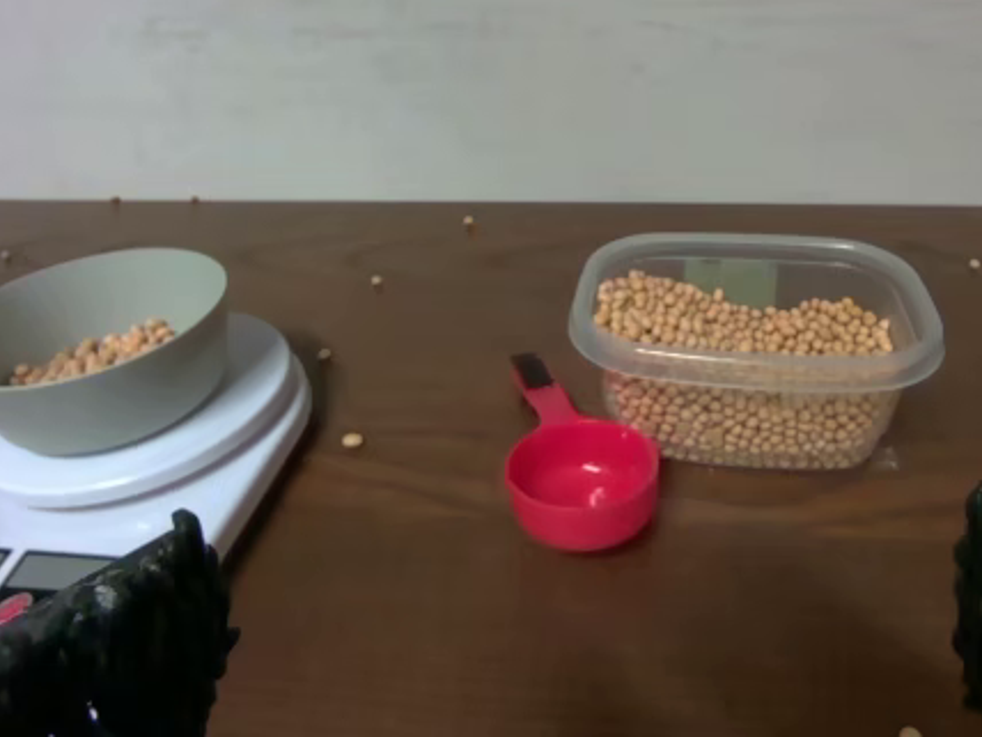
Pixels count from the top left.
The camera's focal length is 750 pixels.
gripper tip distance to the red scoop - 24.3 centimetres
remaining stroke from the jaw tips to the white scale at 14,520 - 16.9 centimetres
the bowl at 90,297 lateral position vs fingertips - left 24.5 centimetres
the white scale horizontal offset from tool tip - left 23.1 centimetres
the bowl at 90,297 forward separation from the fingertips along the gripper's pointing direction - 27.1 centimetres
